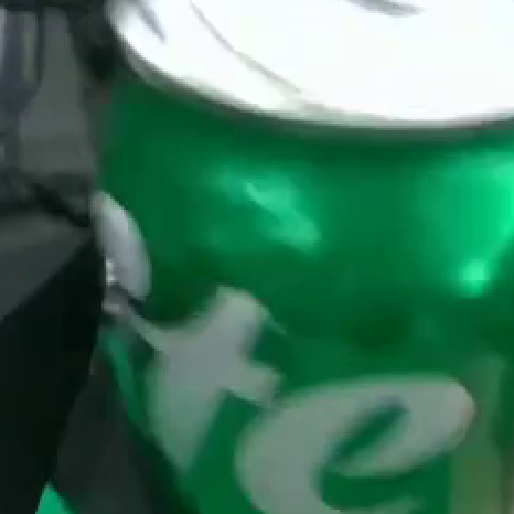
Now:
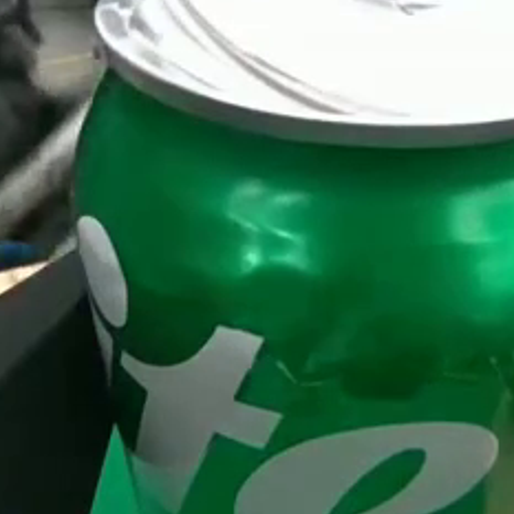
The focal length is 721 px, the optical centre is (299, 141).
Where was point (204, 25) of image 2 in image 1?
moved
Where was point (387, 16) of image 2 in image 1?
moved
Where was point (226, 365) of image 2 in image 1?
moved
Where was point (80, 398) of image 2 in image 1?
on the gripper
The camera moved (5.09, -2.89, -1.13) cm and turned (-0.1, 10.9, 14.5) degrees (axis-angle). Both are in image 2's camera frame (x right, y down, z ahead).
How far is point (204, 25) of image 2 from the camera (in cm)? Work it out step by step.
Match in image 1: it moved, so can't triangulate
Depth by eye ≈ 7.0 cm
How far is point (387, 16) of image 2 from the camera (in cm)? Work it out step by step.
Match in image 1: it moved, so can't triangulate
Depth by eye ≈ 7.2 cm
